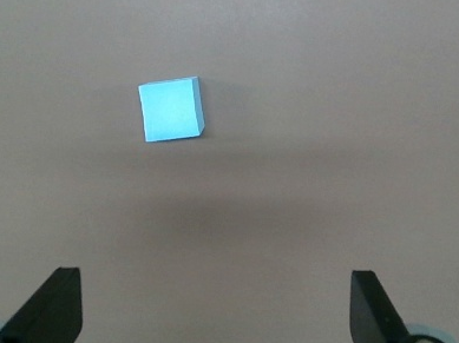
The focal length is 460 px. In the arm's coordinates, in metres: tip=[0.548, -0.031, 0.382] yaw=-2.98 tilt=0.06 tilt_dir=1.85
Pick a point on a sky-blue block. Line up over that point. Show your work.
Sky-blue block: at (170, 104)
Going straight down, the gripper lands at: (236, 110)
Offset right in the image ≈ -0.069 m
Offset up in the image ≈ 0.017 m
Image right, in the arm's axes = (cos(yaw), sin(yaw)) = (cos(-2.98), sin(-2.98)) = (-0.987, -0.161)
Image up, in the arm's axes = (-sin(yaw), cos(yaw)) = (0.161, -0.987)
Move = offset right × image right + offset up × image up = -0.069 × (-0.987, -0.161) + 0.017 × (0.161, -0.987) = (0.071, -0.006) m
Target = tip + move = (0.548, -0.031) + (0.071, -0.006) = (0.619, -0.037) m
Length of the move = √(0.071² + (-0.006)²) = 0.071 m
Lined up to begin with (within 0.02 m)? 0.071 ≥ 0.02, so no
